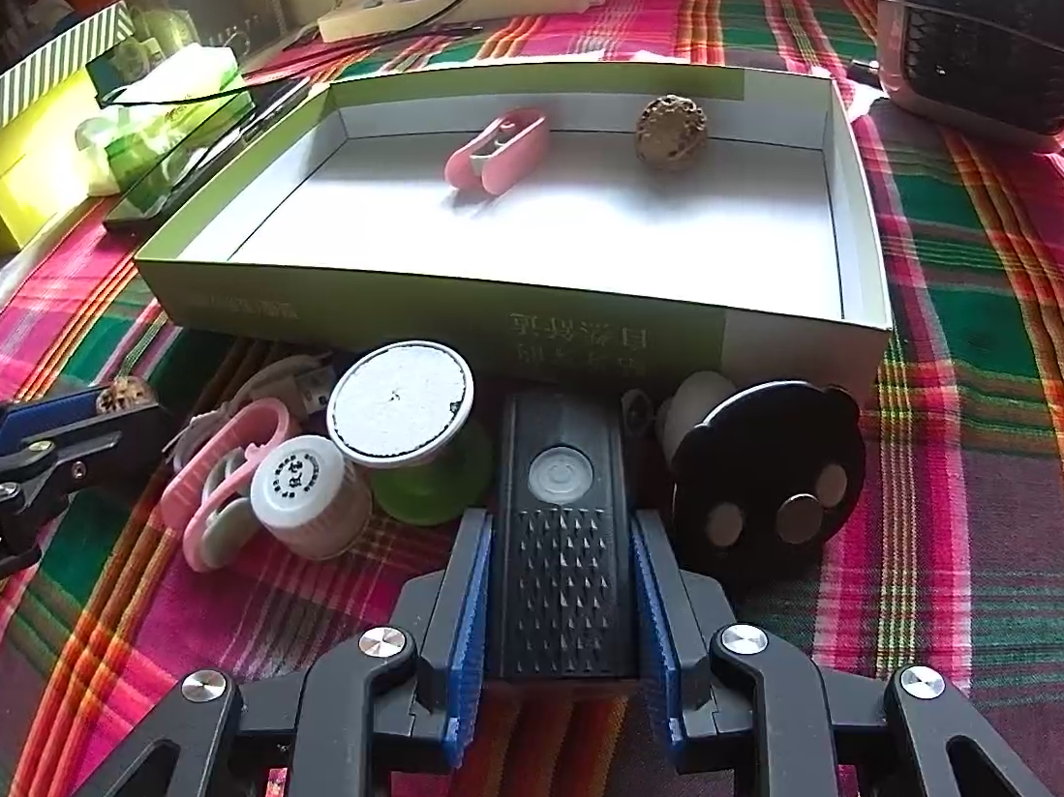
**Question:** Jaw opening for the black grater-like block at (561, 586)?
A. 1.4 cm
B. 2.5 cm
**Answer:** B. 2.5 cm

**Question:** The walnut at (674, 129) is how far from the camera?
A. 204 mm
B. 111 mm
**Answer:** A. 204 mm

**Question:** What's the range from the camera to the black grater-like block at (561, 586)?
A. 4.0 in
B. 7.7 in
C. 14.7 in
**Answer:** A. 4.0 in

